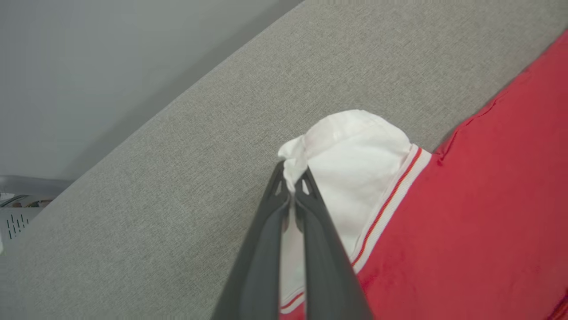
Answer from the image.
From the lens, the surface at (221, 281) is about 0.170 meters away.
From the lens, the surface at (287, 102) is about 0.209 meters away.
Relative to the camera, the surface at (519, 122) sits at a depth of 0.181 meters.
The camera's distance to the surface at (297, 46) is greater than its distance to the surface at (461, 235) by 0.068 meters.
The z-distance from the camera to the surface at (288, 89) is 0.214 meters.
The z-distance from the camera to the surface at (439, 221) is 0.167 meters.
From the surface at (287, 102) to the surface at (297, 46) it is 0.071 meters.
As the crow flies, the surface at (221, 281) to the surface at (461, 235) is 0.193 meters.
